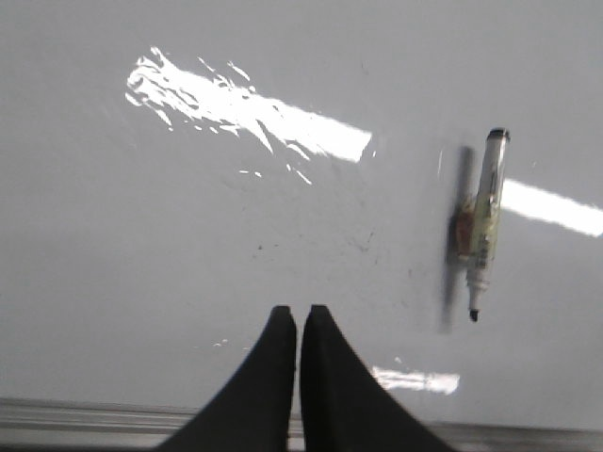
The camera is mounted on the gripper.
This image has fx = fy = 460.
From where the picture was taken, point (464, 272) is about 32.7 cm away.
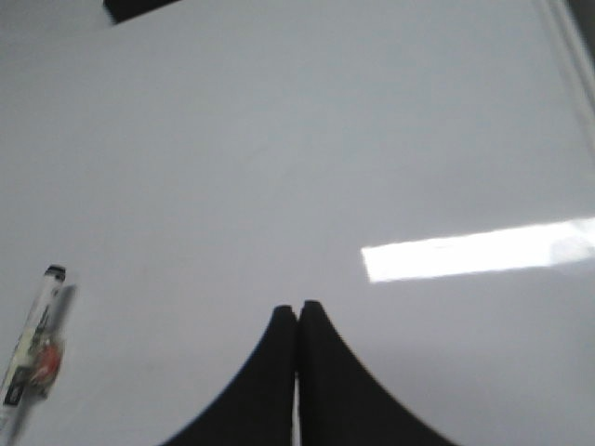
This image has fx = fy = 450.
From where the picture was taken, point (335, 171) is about 35.8 cm away.
